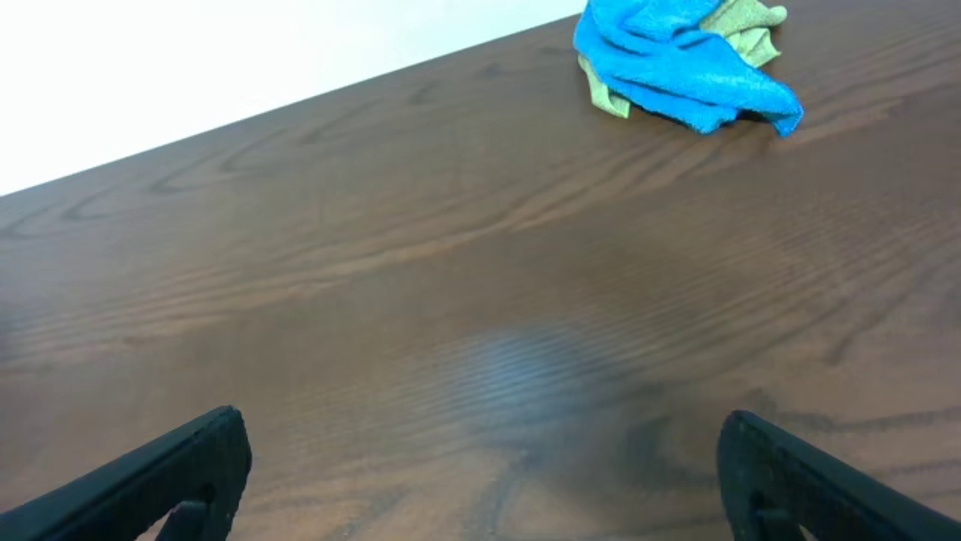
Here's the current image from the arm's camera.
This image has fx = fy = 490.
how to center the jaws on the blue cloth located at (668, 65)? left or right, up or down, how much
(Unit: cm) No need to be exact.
I'd say 17 cm right and 6 cm up.

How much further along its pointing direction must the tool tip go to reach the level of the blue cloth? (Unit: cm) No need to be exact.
39 cm or so.

